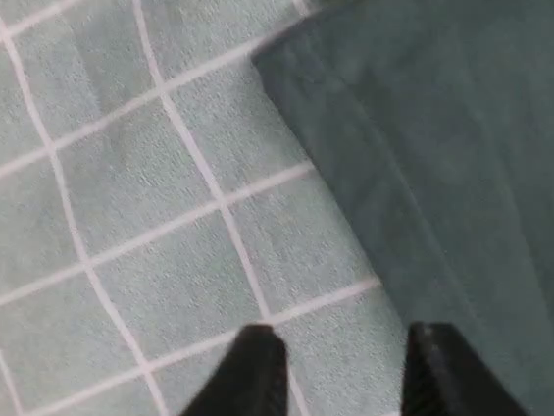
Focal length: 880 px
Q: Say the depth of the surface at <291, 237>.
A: 25.8 centimetres
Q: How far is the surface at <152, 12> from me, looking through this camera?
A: 26.1 centimetres
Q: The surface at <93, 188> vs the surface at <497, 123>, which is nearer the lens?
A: the surface at <497, 123>
